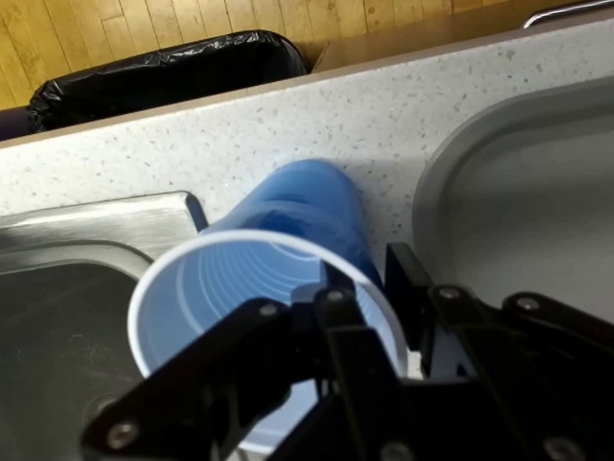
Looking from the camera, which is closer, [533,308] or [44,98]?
[533,308]

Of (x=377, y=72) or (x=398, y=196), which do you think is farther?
(x=398, y=196)

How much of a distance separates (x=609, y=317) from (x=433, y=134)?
0.147m

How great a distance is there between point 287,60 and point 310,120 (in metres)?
0.365

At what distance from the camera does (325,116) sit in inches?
9.30

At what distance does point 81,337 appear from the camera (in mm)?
484

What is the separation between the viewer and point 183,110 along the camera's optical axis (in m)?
0.240

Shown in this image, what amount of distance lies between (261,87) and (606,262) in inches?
8.07

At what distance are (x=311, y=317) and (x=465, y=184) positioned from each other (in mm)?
153

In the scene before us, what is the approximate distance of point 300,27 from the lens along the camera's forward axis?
100.9 centimetres

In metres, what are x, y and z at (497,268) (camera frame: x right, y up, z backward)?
(0.104, -0.021, -0.263)

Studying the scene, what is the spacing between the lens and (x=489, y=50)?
0.715ft

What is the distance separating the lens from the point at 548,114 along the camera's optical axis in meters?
0.218

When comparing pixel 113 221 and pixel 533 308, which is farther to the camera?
pixel 113 221

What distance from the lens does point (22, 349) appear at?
0.498m

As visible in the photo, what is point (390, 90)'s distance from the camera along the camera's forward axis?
22.9 cm

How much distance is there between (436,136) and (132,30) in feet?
3.303

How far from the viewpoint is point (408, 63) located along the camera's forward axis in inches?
8.78

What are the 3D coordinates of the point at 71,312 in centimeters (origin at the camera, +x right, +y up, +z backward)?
(-24.3, -8.4, -46.9)

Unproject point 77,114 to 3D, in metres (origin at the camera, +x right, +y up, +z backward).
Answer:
(-0.307, 0.155, -0.607)

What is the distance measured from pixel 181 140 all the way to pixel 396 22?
0.879 meters

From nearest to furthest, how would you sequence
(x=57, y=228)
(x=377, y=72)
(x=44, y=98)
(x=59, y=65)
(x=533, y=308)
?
1. (x=533, y=308)
2. (x=377, y=72)
3. (x=57, y=228)
4. (x=44, y=98)
5. (x=59, y=65)

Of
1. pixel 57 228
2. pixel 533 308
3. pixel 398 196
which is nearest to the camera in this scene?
pixel 533 308
